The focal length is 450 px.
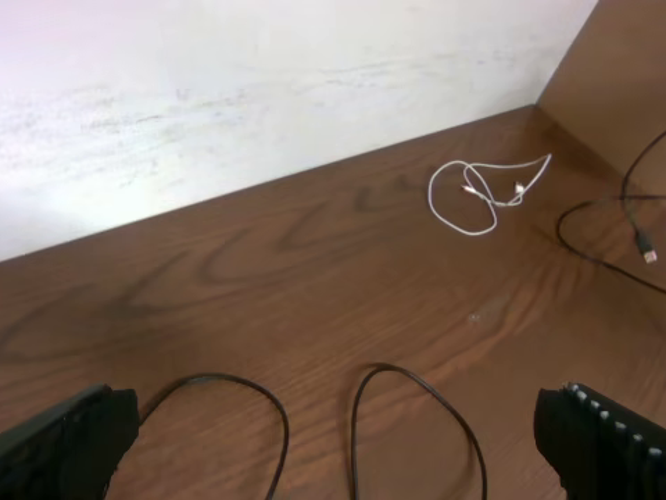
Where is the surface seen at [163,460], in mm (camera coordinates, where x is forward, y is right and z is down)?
(391, -147, 183)

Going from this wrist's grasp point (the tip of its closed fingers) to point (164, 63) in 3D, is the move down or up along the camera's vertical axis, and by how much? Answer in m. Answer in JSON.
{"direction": "up", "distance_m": 0.207}

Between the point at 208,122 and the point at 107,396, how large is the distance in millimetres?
454

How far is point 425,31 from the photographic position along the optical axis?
1.942 feet

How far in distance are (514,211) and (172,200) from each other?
508 millimetres

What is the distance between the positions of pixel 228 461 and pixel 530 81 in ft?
2.785

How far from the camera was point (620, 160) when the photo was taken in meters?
0.857

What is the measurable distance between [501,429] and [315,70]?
45.4cm

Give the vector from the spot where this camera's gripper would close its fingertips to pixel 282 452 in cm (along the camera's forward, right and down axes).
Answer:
(32.0, -4.7, 15.2)

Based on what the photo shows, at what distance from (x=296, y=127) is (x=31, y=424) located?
0.548 meters

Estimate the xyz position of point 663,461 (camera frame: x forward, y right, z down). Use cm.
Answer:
(6.6, 4.9, 3.1)

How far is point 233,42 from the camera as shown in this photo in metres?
0.444

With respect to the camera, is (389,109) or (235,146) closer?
(235,146)

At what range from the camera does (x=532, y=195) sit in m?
0.751

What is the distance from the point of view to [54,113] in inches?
15.51

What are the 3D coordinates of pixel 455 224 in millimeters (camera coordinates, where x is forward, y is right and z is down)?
(664, 181, -38)

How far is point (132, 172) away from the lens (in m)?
0.487

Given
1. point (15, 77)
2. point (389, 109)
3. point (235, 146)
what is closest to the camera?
point (15, 77)

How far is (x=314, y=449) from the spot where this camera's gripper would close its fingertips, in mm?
364

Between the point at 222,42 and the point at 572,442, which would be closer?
the point at 572,442

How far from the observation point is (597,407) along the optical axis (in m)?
0.081

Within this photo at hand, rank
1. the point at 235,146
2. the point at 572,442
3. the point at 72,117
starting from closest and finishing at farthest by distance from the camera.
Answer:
the point at 572,442 → the point at 72,117 → the point at 235,146

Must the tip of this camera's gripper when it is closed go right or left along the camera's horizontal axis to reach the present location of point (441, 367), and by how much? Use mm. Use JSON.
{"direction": "right", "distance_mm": 123}

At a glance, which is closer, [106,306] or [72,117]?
[72,117]

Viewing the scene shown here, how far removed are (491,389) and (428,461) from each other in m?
0.119

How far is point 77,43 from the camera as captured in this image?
1.192ft

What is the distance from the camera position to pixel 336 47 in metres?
0.526
